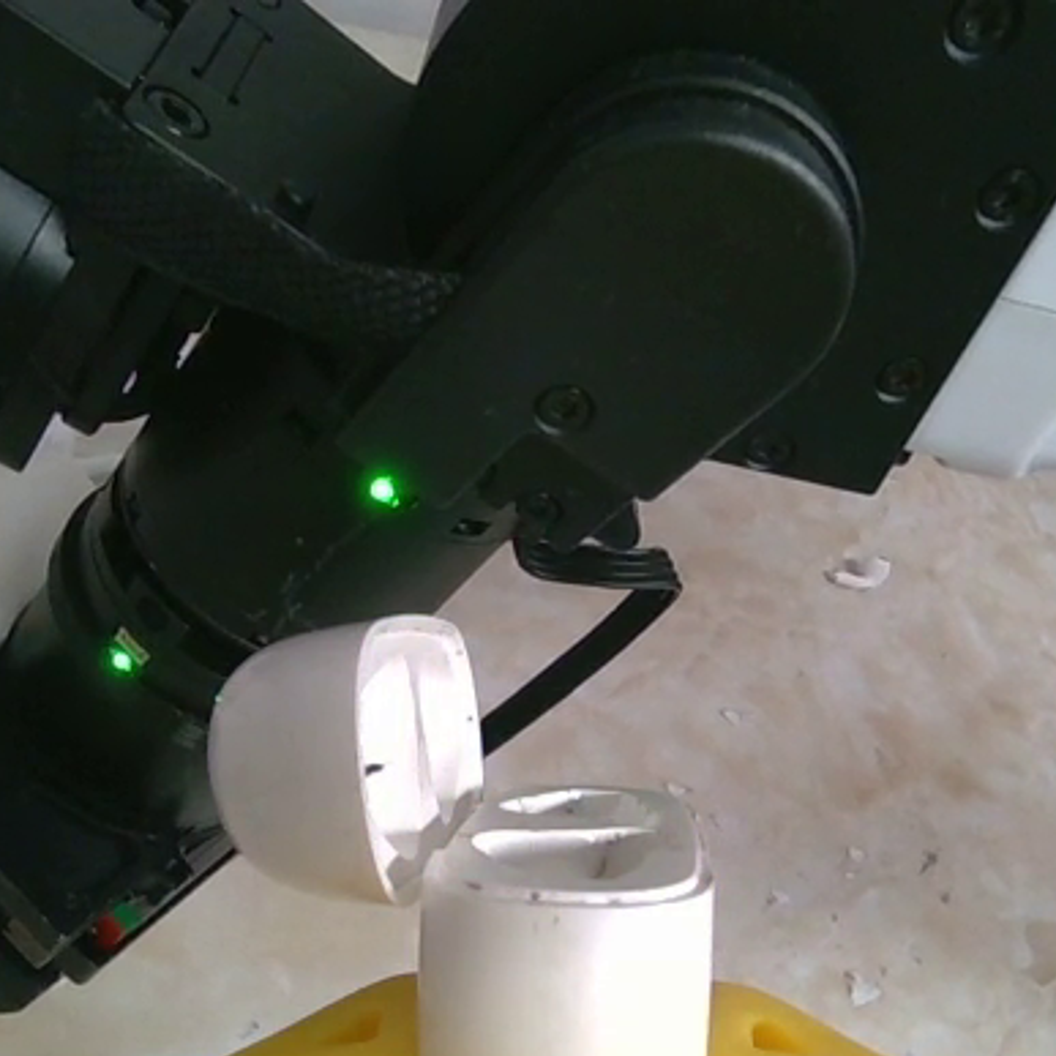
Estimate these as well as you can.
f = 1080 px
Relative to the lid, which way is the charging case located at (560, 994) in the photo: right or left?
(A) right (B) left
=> (A) right
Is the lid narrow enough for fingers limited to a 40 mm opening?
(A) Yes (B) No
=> (A) Yes
